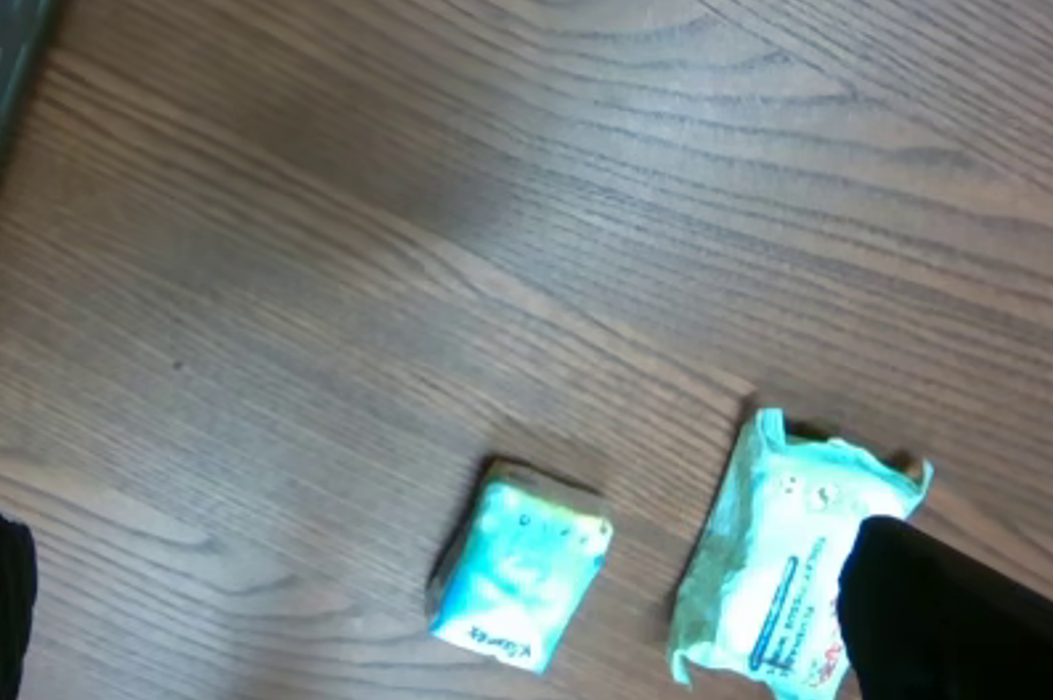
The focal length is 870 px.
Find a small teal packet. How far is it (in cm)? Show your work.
Position in the image: (526, 552)
Edges: (477, 651), (562, 482)
Span in pixels = sqrt((562 - 477)^2 + (651 - 482)^2) = 189 px
Actual span ≈ 7.6 cm
Depth = focal length * actual span / span in pixels = 870 * 7.6 / 189 = 35.0 cm
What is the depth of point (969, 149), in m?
0.33
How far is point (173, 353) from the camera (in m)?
0.35
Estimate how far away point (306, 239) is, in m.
0.34
